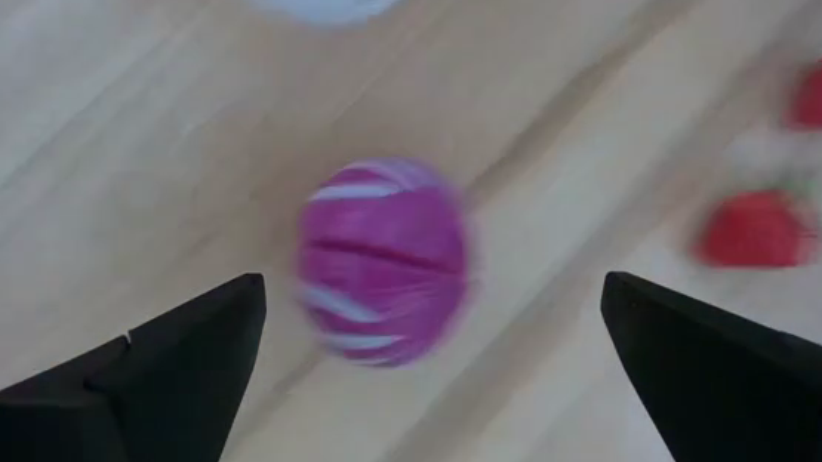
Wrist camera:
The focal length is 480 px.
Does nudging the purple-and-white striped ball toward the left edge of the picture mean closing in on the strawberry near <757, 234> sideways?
No
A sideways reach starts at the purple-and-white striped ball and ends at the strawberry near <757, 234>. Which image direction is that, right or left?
Right
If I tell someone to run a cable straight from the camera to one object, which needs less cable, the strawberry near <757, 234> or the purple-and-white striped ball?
The purple-and-white striped ball
